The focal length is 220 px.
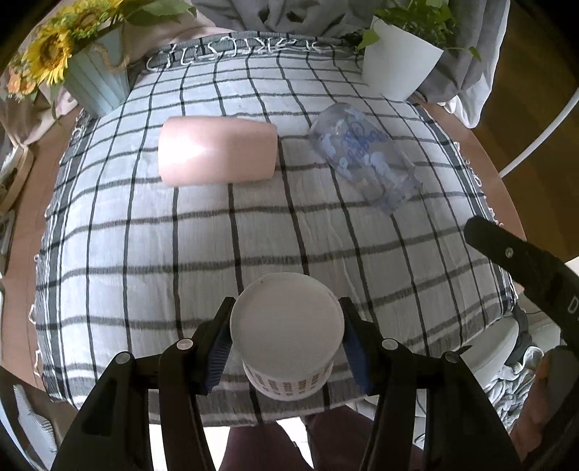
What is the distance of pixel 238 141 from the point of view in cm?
17.3

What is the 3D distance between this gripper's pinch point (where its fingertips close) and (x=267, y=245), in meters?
0.084

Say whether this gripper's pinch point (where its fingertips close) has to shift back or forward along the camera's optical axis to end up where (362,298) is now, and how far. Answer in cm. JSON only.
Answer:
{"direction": "forward", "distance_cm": 6.6}

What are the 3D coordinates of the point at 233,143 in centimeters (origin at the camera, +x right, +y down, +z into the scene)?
(-4.5, -8.7, 17.2)

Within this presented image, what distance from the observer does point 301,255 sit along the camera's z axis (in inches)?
8.03

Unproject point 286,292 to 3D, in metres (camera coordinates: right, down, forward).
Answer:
(0.000, 0.021, 0.096)

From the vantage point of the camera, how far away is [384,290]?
20.1 cm

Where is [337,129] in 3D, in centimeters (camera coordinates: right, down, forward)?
(4.8, -11.2, 18.9)

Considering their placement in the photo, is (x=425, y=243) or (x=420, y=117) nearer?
(x=425, y=243)

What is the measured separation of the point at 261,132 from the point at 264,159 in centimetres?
2.6

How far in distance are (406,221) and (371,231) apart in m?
0.053

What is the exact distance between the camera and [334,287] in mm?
197

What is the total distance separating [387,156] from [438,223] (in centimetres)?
12.9

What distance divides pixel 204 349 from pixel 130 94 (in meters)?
0.478

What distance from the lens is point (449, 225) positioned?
23.8cm

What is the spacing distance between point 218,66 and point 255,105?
0.572 ft

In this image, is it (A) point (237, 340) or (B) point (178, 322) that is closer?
(A) point (237, 340)

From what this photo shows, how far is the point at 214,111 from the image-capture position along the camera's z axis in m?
0.262

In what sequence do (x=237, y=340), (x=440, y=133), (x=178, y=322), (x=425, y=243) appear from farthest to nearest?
(x=440, y=133) → (x=425, y=243) → (x=178, y=322) → (x=237, y=340)

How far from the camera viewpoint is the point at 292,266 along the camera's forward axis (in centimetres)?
20.0

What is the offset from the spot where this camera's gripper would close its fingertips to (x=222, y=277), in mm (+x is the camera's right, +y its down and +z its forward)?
(-57, -7, 59)

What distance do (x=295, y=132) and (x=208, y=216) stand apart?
15.2 cm

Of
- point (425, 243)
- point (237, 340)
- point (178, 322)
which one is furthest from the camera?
point (425, 243)

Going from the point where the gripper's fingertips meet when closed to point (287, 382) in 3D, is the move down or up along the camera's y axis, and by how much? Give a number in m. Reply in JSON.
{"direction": "down", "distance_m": 0.020}

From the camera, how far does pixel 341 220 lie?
0.726 feet

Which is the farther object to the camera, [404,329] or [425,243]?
[425,243]

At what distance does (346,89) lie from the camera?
1.025 ft
